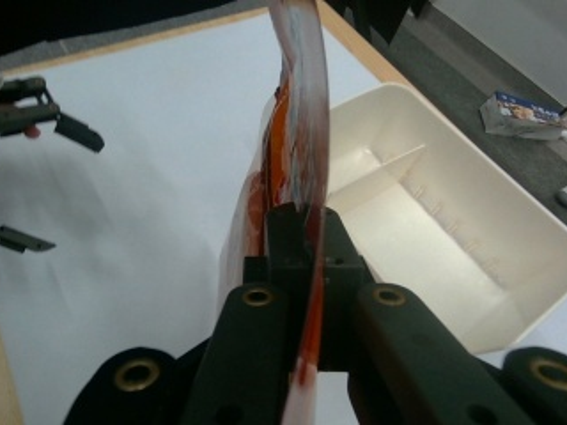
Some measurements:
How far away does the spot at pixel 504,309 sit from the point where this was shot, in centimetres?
35.9 centimetres

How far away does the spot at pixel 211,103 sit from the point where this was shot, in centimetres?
45.8 centimetres

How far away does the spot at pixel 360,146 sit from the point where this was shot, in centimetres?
44.5 centimetres

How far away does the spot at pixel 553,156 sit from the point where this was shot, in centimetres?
146.6 centimetres

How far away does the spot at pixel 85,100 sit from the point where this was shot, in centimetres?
43.0 centimetres

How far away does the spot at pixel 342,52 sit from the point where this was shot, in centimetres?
54.9 centimetres

